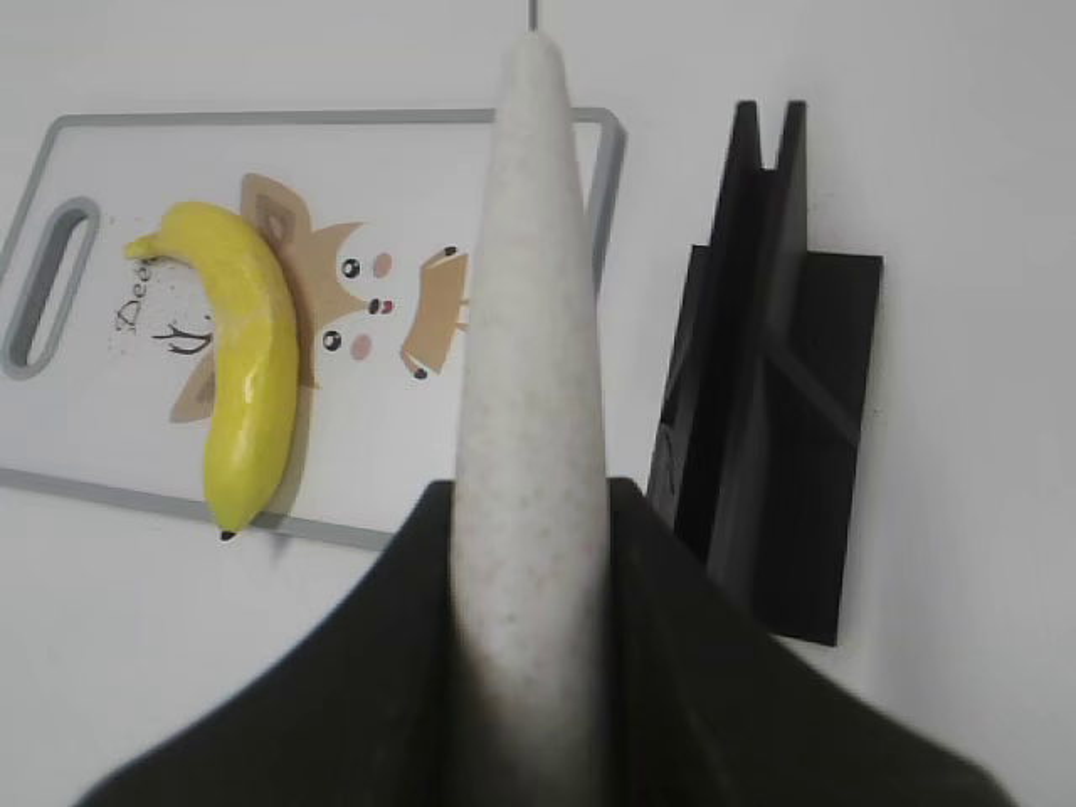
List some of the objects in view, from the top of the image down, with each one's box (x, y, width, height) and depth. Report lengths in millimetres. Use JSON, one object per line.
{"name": "black metal stand", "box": [647, 103, 234, 541], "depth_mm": 238}
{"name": "white cutting board", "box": [0, 111, 491, 429], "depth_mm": 417}
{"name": "yellow banana", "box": [126, 202, 173, 338], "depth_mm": 362}

